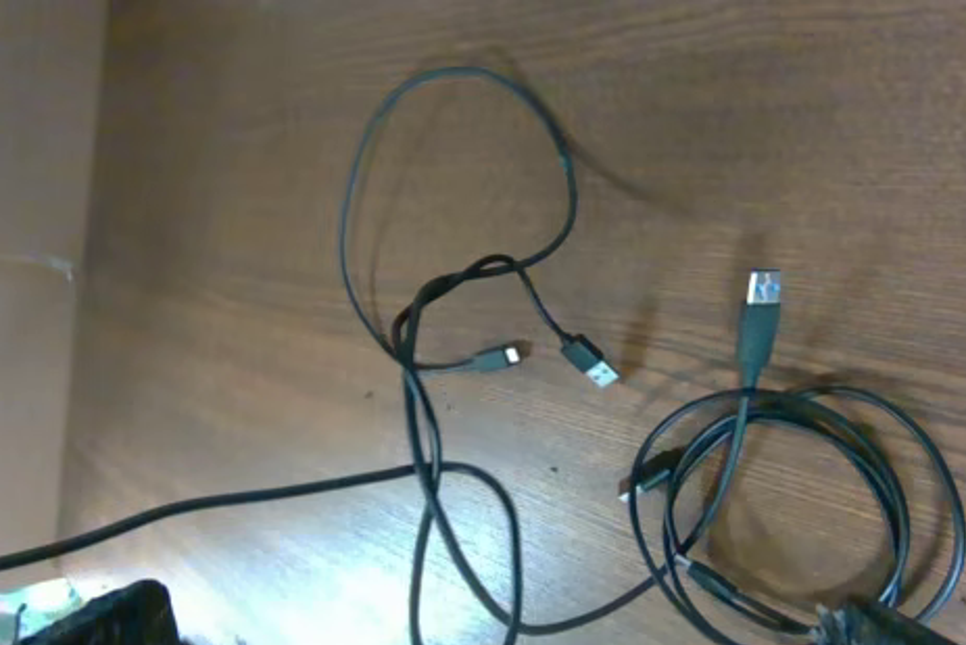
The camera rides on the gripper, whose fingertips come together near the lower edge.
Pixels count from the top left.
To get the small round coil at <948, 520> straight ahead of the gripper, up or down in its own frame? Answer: down
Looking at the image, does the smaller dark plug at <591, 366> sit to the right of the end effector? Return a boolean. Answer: true
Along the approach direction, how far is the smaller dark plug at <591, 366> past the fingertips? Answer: about 245 millimeters
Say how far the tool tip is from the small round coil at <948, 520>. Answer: about 223 millimeters
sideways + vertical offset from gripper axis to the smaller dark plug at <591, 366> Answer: right: 41 millimeters, down: 69 millimeters
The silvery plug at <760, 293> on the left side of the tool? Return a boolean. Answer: false
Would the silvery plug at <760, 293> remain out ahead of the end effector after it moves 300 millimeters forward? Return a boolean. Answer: false
